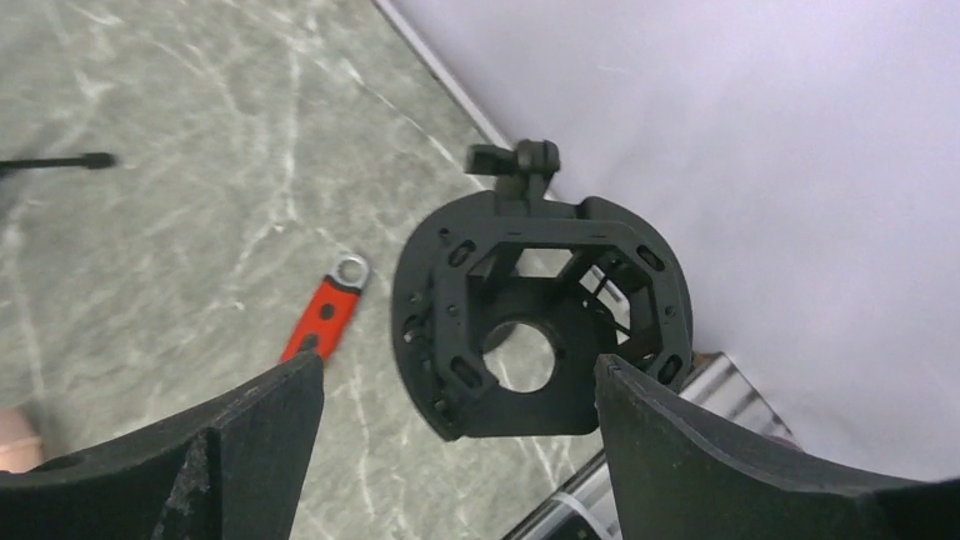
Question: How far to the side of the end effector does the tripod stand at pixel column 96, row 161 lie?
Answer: About 12.1in left, I think.

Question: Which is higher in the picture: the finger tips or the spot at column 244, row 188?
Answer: In the picture, the spot at column 244, row 188 appears higher than the finger tips.

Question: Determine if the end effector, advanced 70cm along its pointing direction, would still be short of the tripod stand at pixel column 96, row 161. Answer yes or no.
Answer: No.

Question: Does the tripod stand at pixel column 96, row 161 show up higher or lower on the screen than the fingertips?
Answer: In the 2D image, the tripod stand at pixel column 96, row 161 appears higher than the fingertips.

